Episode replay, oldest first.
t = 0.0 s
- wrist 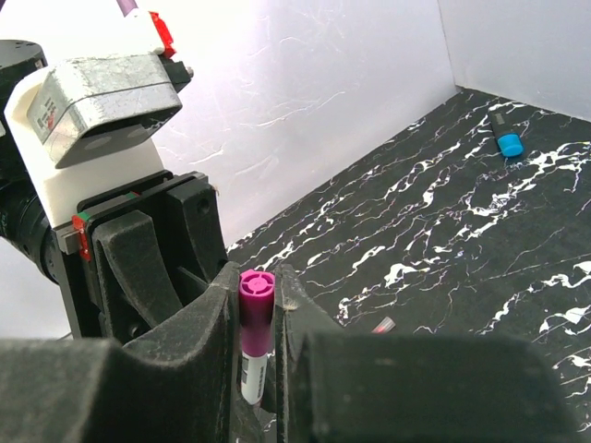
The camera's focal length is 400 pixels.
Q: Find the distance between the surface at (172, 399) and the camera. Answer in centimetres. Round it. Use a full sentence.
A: Looking through the camera, the surface at (172, 399) is about 5 cm away.
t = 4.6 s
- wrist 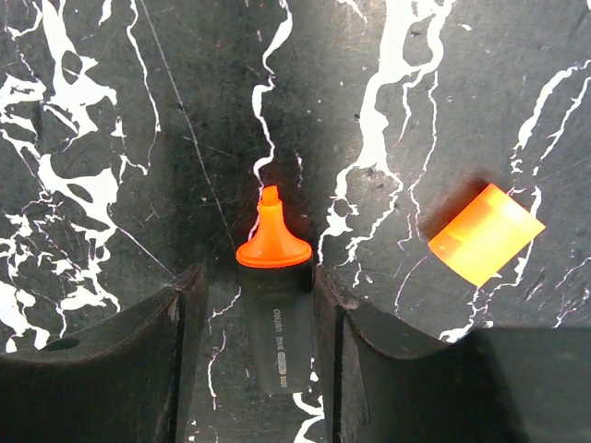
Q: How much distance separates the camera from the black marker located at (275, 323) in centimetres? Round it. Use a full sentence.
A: The camera sees the black marker located at (275, 323) at a depth of 15 cm.
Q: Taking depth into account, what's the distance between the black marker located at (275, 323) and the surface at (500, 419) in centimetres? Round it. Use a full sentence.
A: The distance from the black marker located at (275, 323) to the surface at (500, 419) is 12 cm.
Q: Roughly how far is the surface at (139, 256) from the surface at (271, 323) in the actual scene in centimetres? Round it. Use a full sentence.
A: The distance separating the surface at (139, 256) and the surface at (271, 323) is roughly 6 cm.
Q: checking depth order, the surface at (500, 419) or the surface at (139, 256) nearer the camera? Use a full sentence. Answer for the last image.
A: Of the surface at (500, 419) and the surface at (139, 256), the one in front from the camera's view is the surface at (500, 419).
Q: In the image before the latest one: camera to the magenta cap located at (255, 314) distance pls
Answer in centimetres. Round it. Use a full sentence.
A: The magenta cap located at (255, 314) lies at roughly 13 cm from the camera.
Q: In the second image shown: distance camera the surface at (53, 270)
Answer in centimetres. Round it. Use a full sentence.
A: The surface at (53, 270) sits 16 cm from the camera.
